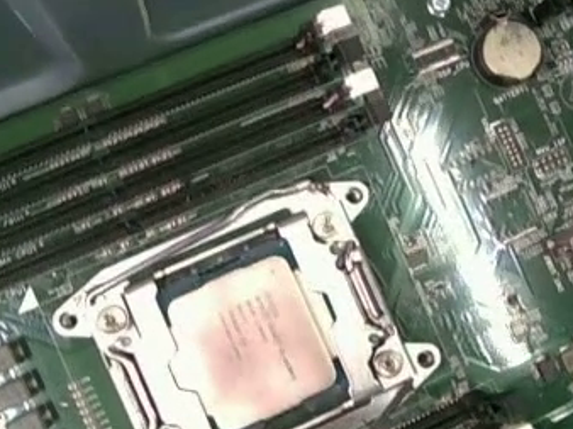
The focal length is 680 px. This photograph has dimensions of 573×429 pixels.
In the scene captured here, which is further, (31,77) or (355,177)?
(355,177)

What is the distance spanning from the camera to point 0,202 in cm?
20.0

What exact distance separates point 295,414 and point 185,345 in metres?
0.039

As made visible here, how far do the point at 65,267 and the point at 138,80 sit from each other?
6.1 cm

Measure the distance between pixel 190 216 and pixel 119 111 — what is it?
0.124 ft

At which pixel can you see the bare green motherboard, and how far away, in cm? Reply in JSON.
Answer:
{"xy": [492, 263], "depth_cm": 21.5}

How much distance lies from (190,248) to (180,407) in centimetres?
4.7

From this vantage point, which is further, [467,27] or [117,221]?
[467,27]

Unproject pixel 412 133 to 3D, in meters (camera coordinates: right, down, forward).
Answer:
(0.040, -0.026, 0.216)

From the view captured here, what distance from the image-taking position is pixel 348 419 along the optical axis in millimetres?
204

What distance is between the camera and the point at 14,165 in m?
0.201

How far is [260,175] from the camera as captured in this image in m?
0.208

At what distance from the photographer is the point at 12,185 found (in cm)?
20.0

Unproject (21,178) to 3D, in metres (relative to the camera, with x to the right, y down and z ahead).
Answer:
(-0.078, -0.010, 0.201)

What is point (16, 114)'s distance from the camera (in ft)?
0.668

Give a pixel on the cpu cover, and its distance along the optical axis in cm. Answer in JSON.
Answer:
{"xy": [348, 267], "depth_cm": 20.4}

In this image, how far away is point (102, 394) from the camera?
199 millimetres

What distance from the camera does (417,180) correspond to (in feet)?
0.704
